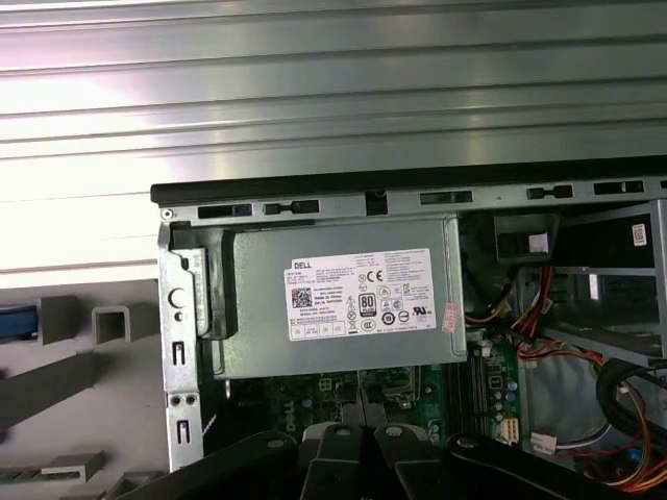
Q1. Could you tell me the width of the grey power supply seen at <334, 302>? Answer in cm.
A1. 7.5 cm

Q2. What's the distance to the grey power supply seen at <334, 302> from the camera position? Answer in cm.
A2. I'd estimate 21.5 cm.

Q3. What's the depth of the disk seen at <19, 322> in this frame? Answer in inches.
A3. Roughly 12.0 in from the viewpoint.

